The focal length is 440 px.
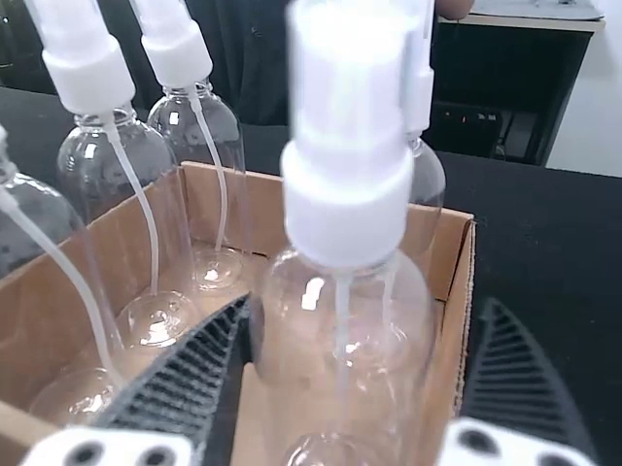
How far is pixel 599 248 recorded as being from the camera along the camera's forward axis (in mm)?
250

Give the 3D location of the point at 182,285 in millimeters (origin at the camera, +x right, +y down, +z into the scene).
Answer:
(-58, 27, 210)

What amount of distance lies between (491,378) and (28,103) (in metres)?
0.507

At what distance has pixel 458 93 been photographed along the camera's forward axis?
1717mm

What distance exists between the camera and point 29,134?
39.0cm

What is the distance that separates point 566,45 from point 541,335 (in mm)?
1644

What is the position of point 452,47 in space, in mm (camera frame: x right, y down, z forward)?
(535, -660, 1610)

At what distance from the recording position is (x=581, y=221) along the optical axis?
27.1 centimetres

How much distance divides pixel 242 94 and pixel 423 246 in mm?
502

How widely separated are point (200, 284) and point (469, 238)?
0.125 metres

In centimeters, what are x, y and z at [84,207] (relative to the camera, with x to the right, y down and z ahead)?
(-7.6, -0.7, 15.3)

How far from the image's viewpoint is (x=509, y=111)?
5.561 feet

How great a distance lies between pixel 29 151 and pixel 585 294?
40.2cm

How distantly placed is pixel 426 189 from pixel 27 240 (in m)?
0.118

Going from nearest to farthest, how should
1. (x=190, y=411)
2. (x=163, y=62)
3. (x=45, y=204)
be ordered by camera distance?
1. (x=190, y=411)
2. (x=45, y=204)
3. (x=163, y=62)

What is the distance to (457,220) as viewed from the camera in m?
0.181

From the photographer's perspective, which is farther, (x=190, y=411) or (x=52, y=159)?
(x=52, y=159)

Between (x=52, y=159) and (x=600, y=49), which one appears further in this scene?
(x=600, y=49)

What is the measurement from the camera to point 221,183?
0.635 feet

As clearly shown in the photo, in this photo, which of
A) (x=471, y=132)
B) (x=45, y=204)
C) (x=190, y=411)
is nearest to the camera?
(x=190, y=411)

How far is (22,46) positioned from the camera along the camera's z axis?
179.4cm

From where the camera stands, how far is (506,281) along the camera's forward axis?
0.227 meters

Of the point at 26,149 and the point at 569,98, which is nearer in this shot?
the point at 26,149
